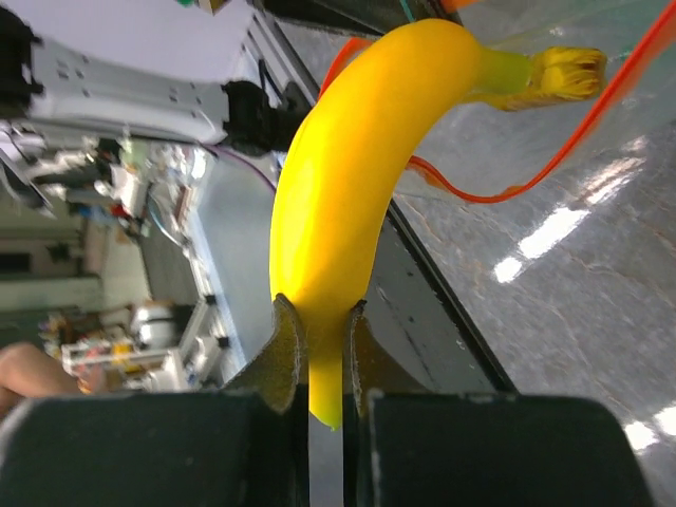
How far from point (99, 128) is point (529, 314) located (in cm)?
77.0

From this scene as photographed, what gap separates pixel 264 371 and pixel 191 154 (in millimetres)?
933

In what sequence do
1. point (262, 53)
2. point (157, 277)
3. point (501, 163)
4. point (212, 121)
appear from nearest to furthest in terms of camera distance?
point (501, 163), point (212, 121), point (262, 53), point (157, 277)

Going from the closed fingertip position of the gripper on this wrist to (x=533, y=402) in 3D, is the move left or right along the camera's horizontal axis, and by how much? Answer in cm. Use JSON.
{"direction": "right", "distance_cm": 1.8}

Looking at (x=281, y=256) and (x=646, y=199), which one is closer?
(x=281, y=256)

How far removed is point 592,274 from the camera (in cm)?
31.9

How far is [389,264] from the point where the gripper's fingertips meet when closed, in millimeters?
348

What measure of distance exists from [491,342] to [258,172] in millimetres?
513

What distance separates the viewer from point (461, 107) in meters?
0.410

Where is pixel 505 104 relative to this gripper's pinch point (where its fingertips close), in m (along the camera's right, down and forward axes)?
(0.076, -0.087, 0.031)

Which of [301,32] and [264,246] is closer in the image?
[301,32]

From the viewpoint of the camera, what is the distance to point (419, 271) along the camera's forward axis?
1.498ft

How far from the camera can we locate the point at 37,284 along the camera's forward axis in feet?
15.336

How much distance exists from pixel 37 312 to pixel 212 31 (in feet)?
16.720

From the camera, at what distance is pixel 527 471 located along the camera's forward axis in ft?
0.099

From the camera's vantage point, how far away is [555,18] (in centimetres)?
33.6

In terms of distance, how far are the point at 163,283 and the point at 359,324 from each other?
4.599 meters

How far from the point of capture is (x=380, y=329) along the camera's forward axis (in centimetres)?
50.3

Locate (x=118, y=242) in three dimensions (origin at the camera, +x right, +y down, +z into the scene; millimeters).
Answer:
(-2732, -152, 5163)

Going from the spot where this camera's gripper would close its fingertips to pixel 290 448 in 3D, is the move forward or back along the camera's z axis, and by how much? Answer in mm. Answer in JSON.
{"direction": "back", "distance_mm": 99}

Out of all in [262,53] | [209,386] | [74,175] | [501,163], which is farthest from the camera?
[74,175]

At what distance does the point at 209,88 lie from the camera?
49.2 cm

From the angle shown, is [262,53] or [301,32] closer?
[301,32]

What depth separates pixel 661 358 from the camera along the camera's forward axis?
11.21 inches

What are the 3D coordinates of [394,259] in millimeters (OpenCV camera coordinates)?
(69, 6, 485)

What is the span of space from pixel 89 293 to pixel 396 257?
539.5cm

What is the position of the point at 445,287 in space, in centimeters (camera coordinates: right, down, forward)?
(11.4, 3.5, 43.1)
